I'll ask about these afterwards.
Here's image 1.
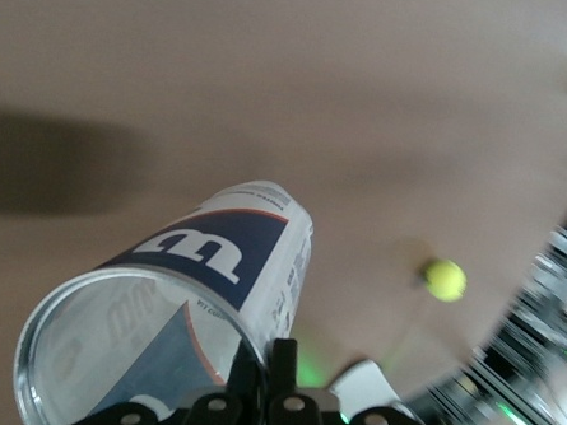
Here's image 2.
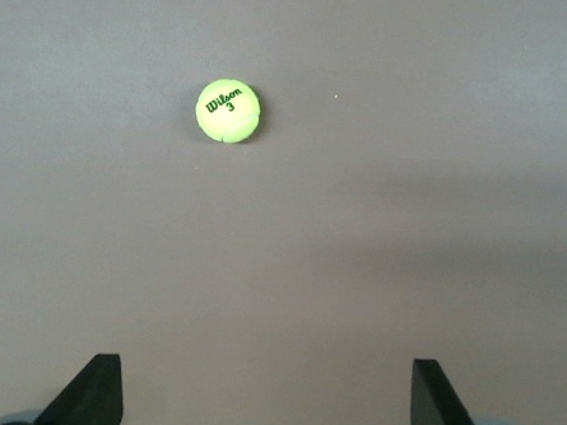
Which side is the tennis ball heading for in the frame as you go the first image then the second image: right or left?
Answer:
left
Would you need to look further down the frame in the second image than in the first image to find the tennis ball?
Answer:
no
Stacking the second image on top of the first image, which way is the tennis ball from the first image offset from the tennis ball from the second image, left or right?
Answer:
right
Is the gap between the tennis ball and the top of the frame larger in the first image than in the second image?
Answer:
yes
